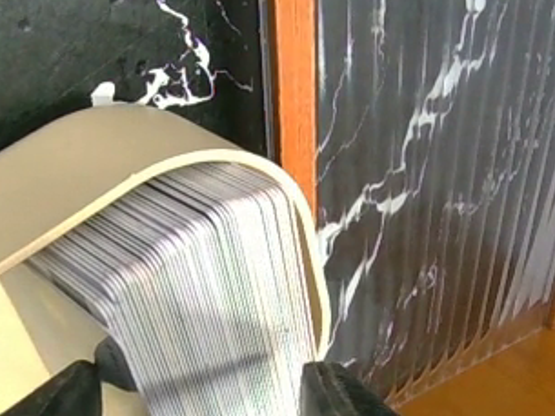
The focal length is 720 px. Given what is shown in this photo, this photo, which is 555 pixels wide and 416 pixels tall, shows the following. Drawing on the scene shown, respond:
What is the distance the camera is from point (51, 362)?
0.583ft

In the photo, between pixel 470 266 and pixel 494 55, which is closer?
pixel 494 55

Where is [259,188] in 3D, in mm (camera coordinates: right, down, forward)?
(-4, -4, 141)

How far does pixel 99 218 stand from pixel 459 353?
0.245 m

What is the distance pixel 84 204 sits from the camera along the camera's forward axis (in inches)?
4.98

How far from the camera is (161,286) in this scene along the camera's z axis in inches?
5.15

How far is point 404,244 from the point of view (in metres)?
0.278

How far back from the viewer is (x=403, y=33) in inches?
9.00

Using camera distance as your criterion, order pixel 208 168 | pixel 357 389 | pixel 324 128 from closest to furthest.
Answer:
1. pixel 357 389
2. pixel 208 168
3. pixel 324 128

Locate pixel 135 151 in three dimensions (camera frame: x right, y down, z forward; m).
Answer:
(-0.027, -0.011, 0.138)

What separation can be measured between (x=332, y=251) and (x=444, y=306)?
89 millimetres

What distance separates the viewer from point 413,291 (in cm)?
29.6

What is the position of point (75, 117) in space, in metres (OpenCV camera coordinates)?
(-0.045, -0.020, 0.160)

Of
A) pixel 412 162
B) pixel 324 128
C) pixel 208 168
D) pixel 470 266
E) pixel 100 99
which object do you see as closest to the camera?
pixel 208 168

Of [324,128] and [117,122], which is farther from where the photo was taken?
[324,128]

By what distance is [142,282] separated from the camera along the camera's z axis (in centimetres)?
12.8

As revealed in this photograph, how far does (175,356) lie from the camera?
0.140 m

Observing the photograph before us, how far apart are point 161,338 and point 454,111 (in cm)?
16.2

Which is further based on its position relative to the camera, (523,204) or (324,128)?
(523,204)

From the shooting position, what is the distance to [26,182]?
0.454 ft

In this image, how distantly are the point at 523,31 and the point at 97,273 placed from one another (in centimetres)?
19.6

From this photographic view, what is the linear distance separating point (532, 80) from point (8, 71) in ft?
0.653

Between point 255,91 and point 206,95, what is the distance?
1.6 centimetres
